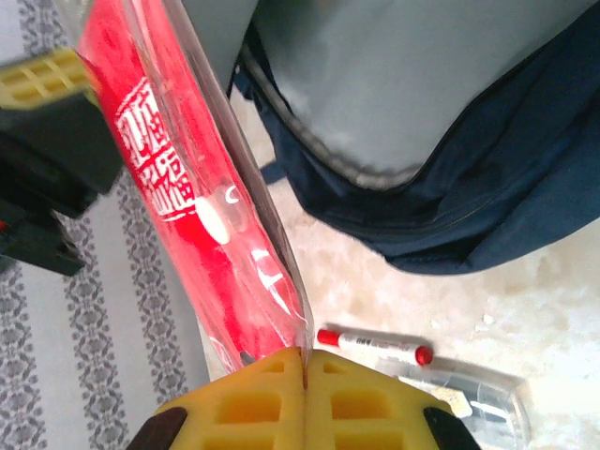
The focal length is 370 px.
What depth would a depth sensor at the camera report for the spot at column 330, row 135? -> Its depth is about 30.0 cm.
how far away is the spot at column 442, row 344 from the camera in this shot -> 29.6 cm, roughly.
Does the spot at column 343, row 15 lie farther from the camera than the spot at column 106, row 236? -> No
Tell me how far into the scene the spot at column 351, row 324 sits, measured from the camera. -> Around 38.5 cm.
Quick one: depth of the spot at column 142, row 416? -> 76.6 cm from the camera.
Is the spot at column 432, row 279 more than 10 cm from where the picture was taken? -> Yes
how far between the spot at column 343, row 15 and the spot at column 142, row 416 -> Just about 82.9 cm.
